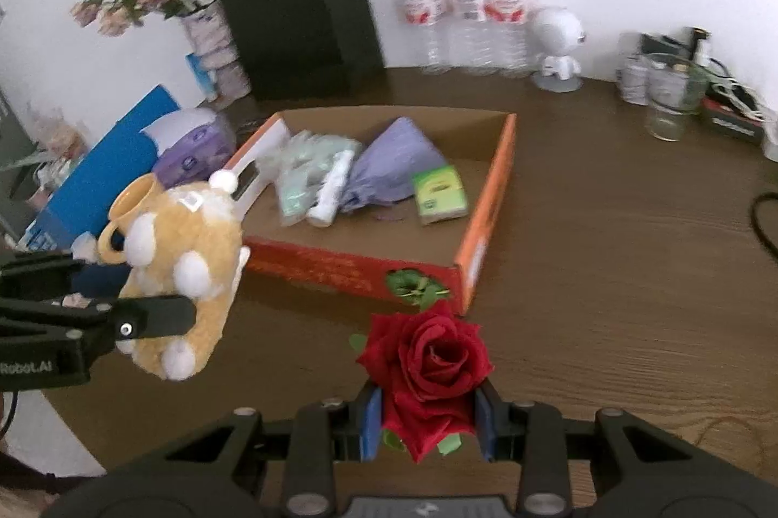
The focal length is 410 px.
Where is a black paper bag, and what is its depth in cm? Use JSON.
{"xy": [304, 8], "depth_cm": 51.7}
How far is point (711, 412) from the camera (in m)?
0.268
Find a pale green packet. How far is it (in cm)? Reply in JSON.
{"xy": [304, 170], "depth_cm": 45.4}
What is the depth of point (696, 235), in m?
0.372
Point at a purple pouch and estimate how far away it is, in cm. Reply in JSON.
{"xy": [391, 165], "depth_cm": 44.2}
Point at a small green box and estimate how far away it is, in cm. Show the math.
Pixel: (439, 195)
Opposite edges: (415, 201), (463, 188)
Size in the image = sqrt((463 - 415)^2 + (201 - 188)^2) = 50 px
Actual size ≈ 5.3 cm
Distance = focal length * actual size / size in the image = 410 * 5.3 / 50 = 43.5 cm
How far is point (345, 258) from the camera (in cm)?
33.4
